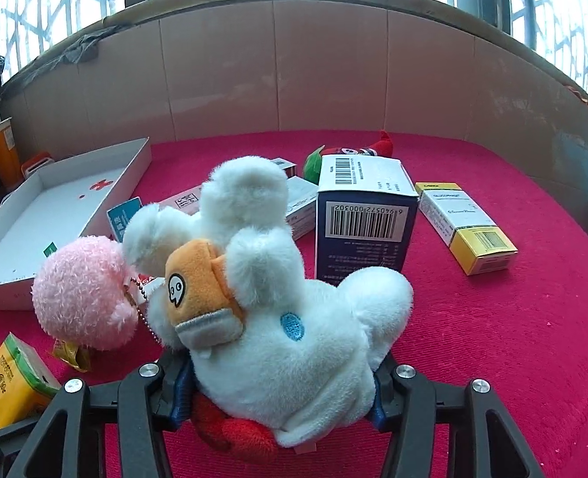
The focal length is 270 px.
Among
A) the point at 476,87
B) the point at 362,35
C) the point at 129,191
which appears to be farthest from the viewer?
the point at 476,87

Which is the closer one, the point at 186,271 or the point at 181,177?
the point at 186,271

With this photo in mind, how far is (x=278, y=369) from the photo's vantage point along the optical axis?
6.3 centimetres

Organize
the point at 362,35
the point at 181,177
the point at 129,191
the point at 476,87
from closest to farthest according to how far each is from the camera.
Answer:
the point at 129,191 < the point at 181,177 < the point at 362,35 < the point at 476,87

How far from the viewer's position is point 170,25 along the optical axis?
1.061 feet

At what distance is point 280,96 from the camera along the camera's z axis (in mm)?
428

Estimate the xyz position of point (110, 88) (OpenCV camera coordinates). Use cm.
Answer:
(-34.7, -29.7, 37.4)

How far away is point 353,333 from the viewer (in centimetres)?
7.1

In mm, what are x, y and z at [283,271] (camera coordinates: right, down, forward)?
(-3, 8, 69)

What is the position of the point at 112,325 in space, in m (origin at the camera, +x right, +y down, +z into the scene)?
(-0.084, 0.040, 0.101)

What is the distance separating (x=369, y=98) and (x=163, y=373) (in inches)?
19.75

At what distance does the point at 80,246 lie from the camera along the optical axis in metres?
0.110

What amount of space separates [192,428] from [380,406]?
3.83 inches

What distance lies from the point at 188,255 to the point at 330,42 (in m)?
0.461

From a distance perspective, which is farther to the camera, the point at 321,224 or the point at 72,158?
the point at 72,158

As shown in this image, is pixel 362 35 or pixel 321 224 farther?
pixel 362 35

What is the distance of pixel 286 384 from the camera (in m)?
0.062

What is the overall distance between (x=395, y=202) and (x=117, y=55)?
1.767 ft

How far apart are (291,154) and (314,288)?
324mm

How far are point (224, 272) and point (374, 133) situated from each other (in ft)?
1.564

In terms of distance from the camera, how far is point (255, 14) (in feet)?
1.089

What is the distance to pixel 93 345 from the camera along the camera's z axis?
0.101 meters

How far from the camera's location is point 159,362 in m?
0.077
